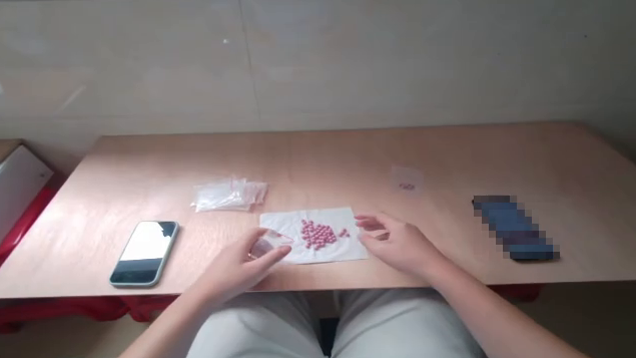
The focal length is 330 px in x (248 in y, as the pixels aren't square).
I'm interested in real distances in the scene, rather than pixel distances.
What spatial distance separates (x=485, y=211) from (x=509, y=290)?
668 mm

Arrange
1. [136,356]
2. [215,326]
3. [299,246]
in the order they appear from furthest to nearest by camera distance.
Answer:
[299,246] > [215,326] > [136,356]

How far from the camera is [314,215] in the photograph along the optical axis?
23.55 inches

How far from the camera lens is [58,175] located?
0.890 m

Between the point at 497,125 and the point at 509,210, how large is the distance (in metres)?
0.331

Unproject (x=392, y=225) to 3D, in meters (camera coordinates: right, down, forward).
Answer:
(0.103, 0.087, 0.454)

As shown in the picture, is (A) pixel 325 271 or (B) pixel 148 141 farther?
(B) pixel 148 141

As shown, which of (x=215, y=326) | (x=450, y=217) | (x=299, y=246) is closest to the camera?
(x=215, y=326)

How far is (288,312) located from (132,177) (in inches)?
19.02

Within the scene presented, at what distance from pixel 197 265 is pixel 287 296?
0.553 feet

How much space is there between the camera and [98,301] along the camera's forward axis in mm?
910

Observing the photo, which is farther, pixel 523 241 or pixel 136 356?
pixel 523 241

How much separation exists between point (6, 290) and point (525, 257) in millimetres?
815

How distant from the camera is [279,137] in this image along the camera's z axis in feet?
2.636

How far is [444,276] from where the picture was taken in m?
0.390

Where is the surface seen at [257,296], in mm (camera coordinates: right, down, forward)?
(-99, 253, 515)

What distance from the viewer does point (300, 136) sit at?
2.613 feet

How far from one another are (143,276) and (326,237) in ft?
0.991

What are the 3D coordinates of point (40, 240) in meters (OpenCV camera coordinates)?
(-0.489, 0.145, 0.550)

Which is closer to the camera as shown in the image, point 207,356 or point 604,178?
point 207,356

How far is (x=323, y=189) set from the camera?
66.1 centimetres

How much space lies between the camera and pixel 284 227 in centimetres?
57.1

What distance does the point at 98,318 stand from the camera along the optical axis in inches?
39.35
